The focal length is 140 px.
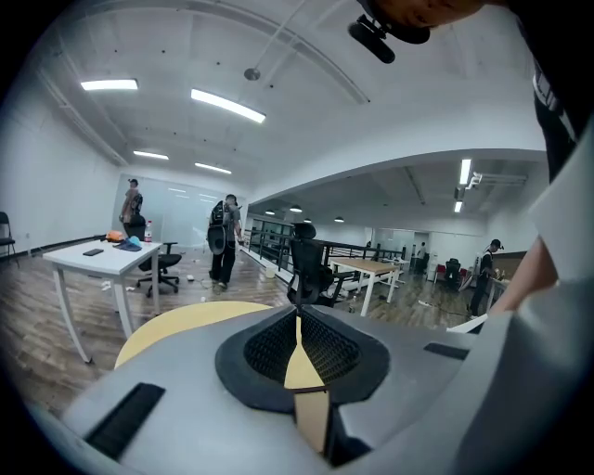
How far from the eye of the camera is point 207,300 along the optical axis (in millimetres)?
1665

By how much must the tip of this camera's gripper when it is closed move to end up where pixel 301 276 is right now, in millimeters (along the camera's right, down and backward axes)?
(30, 333, -1256)

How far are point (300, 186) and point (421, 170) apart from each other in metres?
3.591

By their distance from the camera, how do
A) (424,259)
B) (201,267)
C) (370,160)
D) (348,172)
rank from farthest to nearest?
(424,259), (201,267), (348,172), (370,160)

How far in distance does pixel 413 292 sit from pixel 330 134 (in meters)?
4.258

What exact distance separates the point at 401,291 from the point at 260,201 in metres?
5.265

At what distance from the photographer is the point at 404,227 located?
541.0 centimetres

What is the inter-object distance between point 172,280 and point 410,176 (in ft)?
20.790

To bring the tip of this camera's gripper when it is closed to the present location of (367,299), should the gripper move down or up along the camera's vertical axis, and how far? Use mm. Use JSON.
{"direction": "down", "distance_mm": 798}

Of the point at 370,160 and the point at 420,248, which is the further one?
the point at 420,248

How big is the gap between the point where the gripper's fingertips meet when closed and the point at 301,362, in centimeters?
35.5

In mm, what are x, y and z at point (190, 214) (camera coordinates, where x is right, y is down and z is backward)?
(-4102, -873, -4606)

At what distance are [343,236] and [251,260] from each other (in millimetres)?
3856

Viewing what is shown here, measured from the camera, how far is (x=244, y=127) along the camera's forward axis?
310.8 centimetres

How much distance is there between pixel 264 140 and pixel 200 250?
4.377m

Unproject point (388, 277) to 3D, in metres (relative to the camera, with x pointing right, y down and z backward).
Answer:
(2.882, 1.286, -3.898)

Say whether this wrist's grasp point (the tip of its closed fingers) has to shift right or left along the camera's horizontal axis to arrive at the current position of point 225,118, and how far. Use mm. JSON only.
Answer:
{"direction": "left", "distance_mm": 1835}

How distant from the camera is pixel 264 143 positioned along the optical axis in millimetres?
3802

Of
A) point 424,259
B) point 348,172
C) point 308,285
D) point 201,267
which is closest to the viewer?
point 308,285

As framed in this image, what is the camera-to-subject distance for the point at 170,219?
4149mm

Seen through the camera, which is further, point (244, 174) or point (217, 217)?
point (244, 174)

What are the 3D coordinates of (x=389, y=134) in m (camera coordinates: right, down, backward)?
(1.245, -1.391, -1.445)

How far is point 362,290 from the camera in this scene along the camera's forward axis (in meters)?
2.956

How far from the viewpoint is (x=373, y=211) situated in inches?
231.60

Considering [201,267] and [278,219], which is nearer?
[201,267]

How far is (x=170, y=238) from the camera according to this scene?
13.674 feet

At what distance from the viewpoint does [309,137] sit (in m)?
2.815
